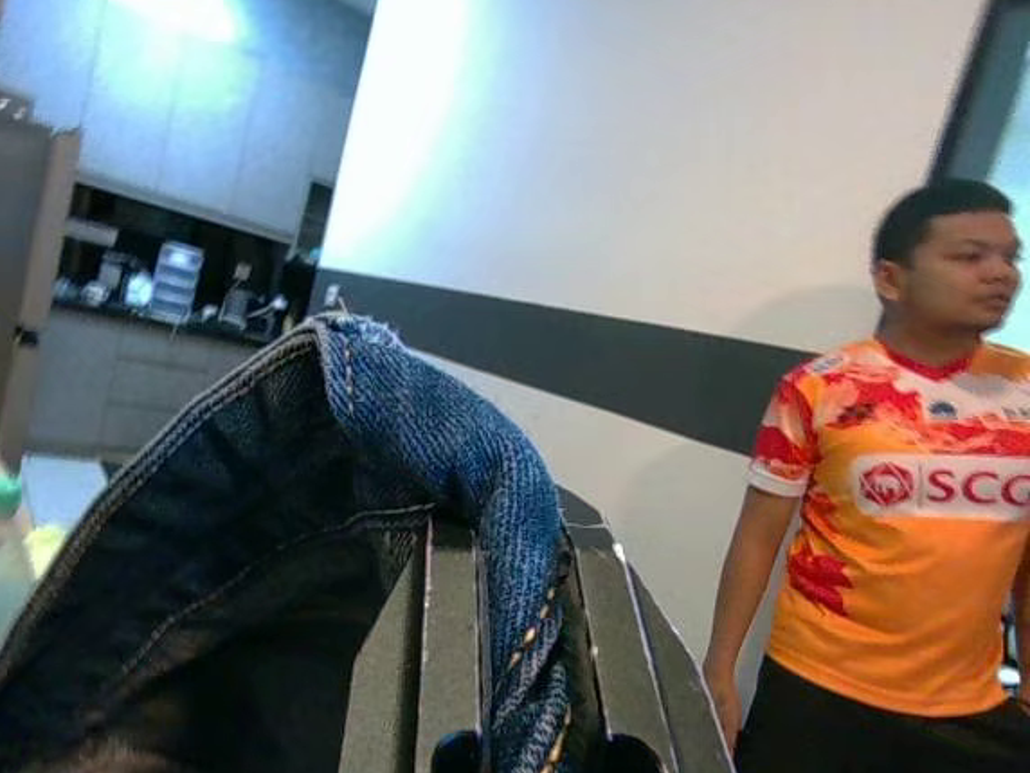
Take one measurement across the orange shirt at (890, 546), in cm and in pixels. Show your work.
True size ~ 48.2 cm
Endpoints: (890, 354), (890, 709)
Apparent size = 709 - 354 = 355 px
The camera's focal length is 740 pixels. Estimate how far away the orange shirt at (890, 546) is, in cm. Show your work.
Depth = focal length * true size / apparent size = 740 * 48.2 / 355 = 100.5 cm
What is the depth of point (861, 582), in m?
0.978
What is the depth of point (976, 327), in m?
0.953
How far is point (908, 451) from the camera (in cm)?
94.9
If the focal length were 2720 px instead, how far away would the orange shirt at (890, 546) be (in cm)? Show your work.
Depth = focal length * true size / apparent size = 2720 * 48.2 / 355 = 369.3 cm
